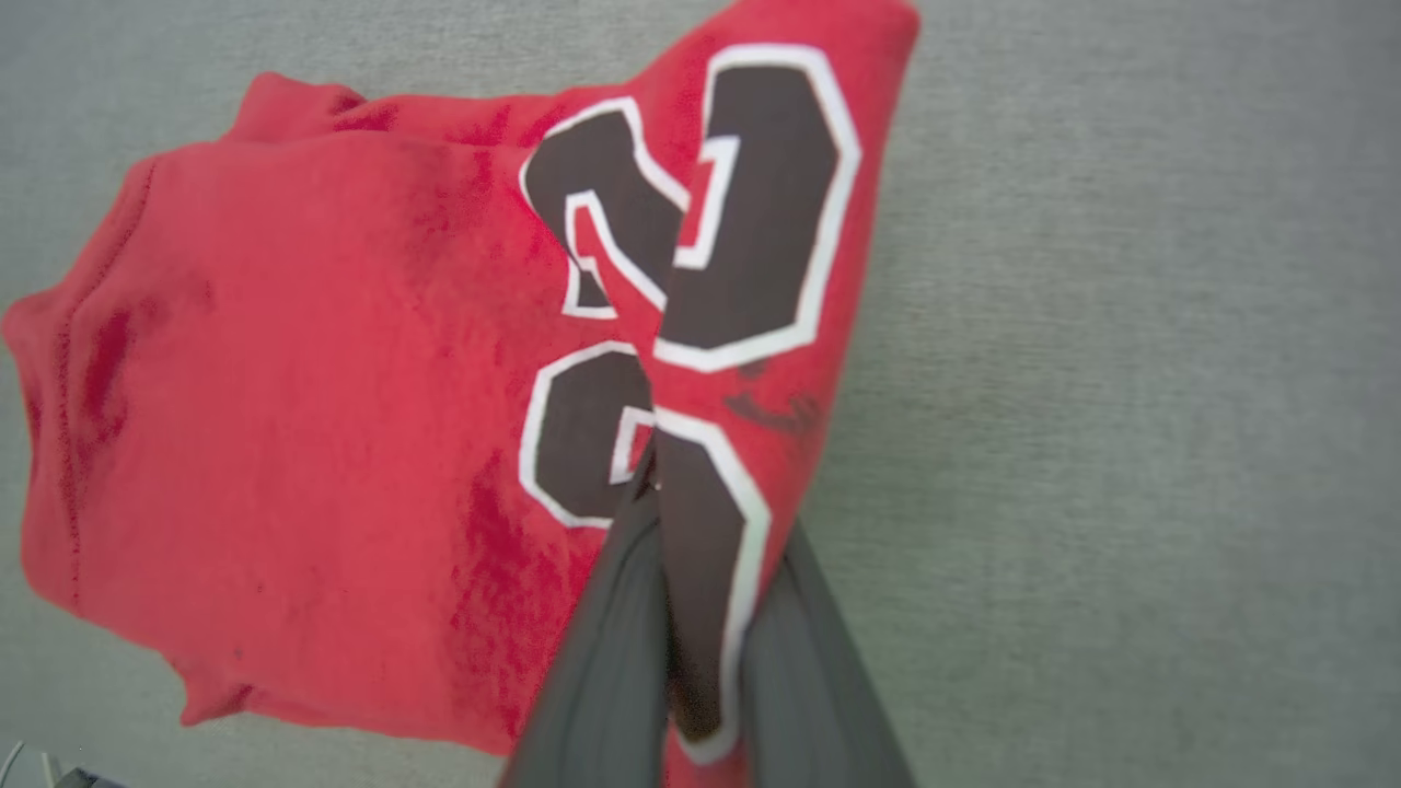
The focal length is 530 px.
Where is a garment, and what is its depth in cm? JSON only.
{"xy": [367, 343], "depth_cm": 11.3}
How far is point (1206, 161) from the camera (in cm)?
13.2
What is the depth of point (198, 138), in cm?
18.2
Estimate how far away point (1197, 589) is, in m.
0.120
